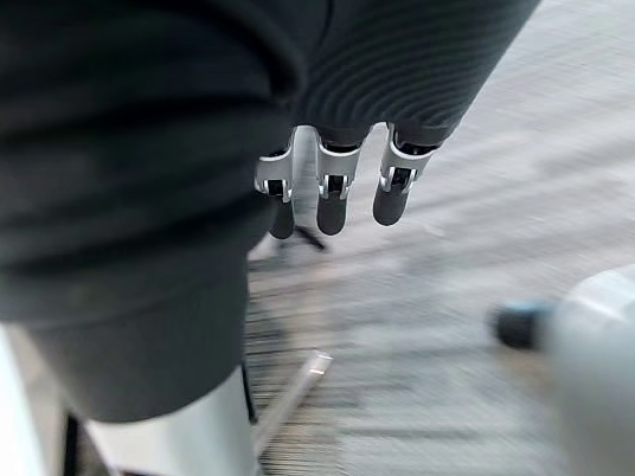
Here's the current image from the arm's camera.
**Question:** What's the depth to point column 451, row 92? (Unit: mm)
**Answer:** 73 mm

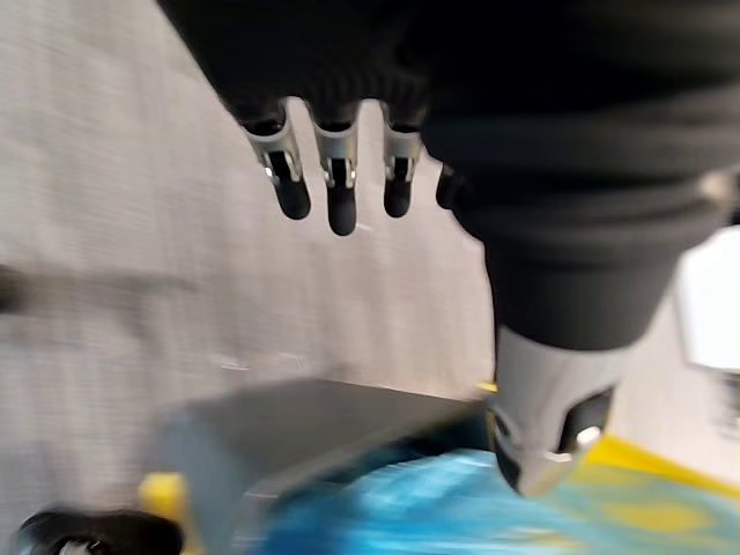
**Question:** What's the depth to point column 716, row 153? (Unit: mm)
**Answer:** 48 mm

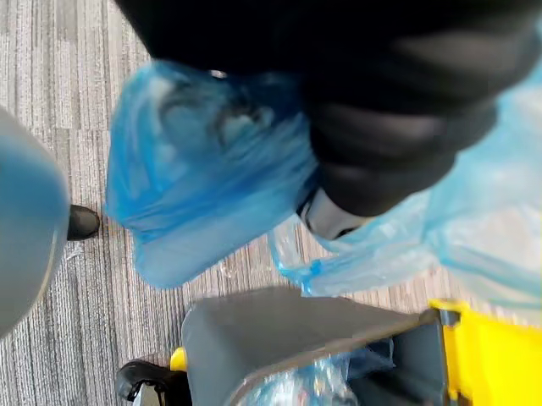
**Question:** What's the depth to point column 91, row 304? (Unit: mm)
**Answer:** 502 mm

